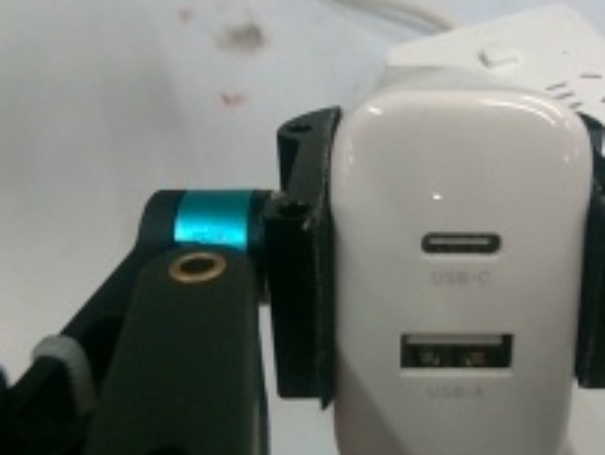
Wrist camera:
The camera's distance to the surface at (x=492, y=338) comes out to 7 cm.
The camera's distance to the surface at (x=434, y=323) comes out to 7 cm.
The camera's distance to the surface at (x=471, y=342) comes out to 7 cm.
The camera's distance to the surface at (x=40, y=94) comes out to 37 cm.
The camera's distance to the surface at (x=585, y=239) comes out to 7 cm.
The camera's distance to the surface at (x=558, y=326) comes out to 7 cm.
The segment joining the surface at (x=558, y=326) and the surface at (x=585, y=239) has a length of 1 cm.
